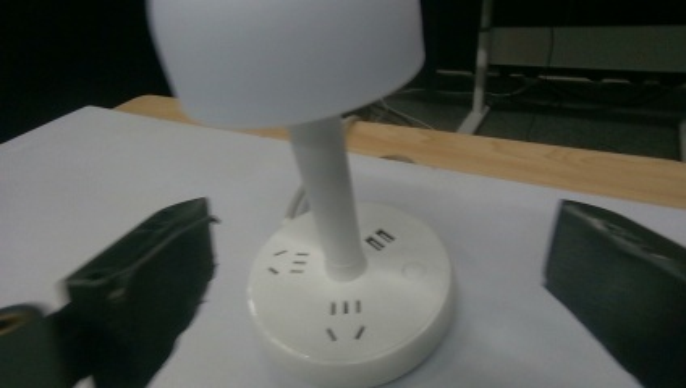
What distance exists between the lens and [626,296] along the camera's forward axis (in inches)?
2.64

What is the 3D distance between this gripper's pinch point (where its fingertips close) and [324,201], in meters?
0.05

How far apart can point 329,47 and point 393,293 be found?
0.427 feet

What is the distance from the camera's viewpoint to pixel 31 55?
0.62 m

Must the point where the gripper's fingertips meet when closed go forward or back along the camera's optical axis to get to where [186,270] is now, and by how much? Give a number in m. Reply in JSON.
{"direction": "back", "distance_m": 0.038}

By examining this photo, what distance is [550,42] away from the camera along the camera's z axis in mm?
1434

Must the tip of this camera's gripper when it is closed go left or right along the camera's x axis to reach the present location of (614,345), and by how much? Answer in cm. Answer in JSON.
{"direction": "right", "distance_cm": 4.6}

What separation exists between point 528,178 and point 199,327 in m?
0.29

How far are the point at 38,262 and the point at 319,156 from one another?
291 mm

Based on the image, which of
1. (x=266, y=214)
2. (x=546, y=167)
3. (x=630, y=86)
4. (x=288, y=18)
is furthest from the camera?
(x=630, y=86)

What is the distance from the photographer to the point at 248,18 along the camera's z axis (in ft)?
0.29

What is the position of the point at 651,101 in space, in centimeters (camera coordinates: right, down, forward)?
(138.0, -41.4, 156.1)

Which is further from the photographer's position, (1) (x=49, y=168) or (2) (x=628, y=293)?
(1) (x=49, y=168)

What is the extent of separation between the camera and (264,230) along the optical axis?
0.923ft

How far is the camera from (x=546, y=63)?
1.48m

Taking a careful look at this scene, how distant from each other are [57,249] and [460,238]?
0.33 metres

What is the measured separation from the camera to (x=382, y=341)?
0.16 meters

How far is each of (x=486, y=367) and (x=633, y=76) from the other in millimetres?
1737

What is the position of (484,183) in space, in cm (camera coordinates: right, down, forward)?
(11.8, -0.8, 29.1)

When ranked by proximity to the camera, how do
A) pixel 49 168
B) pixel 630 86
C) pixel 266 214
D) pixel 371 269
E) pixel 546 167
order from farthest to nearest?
pixel 630 86
pixel 49 168
pixel 546 167
pixel 266 214
pixel 371 269

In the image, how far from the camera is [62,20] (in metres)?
0.66

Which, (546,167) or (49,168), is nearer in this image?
(546,167)

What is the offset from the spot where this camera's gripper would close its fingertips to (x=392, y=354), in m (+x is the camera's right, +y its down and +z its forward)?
(0.014, 0.067, 0.048)

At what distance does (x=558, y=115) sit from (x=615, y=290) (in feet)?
5.88

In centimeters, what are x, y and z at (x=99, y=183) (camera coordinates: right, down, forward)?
(-26.3, -1.1, 37.9)

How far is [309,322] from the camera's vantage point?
17.6 centimetres
